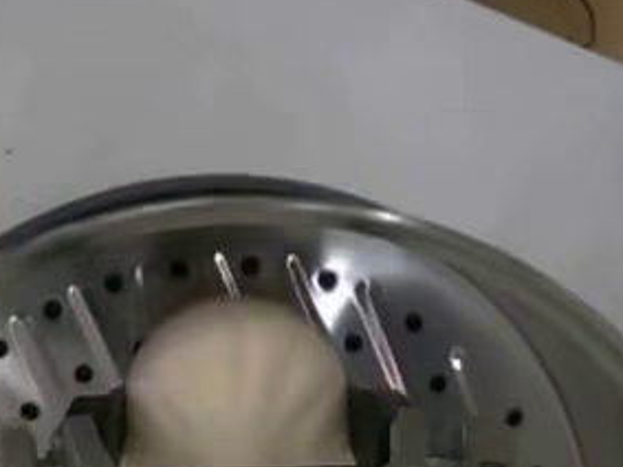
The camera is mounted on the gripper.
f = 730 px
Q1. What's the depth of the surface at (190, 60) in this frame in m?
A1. 0.387

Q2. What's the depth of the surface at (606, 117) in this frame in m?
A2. 0.437

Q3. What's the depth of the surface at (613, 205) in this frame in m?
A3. 0.444

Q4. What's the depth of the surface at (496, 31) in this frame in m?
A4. 0.418

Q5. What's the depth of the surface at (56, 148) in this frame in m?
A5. 0.379

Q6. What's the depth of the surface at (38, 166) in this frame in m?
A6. 0.378

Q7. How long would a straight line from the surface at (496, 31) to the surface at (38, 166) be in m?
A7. 0.261

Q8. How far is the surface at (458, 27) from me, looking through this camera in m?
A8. 0.414

